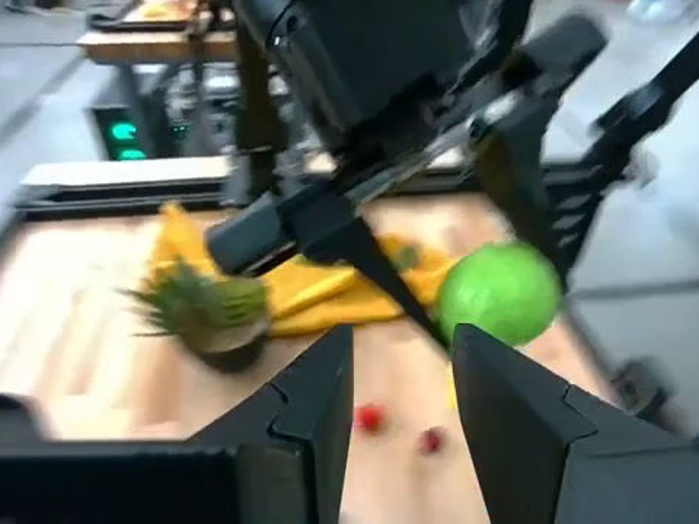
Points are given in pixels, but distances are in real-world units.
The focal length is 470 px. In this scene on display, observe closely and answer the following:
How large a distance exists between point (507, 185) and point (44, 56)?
4976 millimetres

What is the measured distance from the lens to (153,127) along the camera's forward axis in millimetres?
1902

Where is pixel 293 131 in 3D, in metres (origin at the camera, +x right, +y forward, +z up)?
(-0.083, 0.710, 0.194)

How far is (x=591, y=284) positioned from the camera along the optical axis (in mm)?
1907

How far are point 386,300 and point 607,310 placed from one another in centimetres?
153.4

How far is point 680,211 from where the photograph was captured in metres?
2.345

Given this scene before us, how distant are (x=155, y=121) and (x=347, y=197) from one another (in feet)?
6.463

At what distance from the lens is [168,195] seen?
776mm

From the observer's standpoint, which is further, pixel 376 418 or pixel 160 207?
pixel 160 207

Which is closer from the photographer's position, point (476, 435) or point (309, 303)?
point (476, 435)

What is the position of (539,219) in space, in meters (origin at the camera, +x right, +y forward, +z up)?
(0.080, 0.195, 0.018)

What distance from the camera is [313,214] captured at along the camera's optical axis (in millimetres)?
190

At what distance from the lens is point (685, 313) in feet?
5.802

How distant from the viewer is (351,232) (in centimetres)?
19.1

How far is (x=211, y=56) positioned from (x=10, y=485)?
5.947ft

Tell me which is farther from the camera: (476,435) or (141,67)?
(141,67)

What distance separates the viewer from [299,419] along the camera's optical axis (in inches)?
2.49
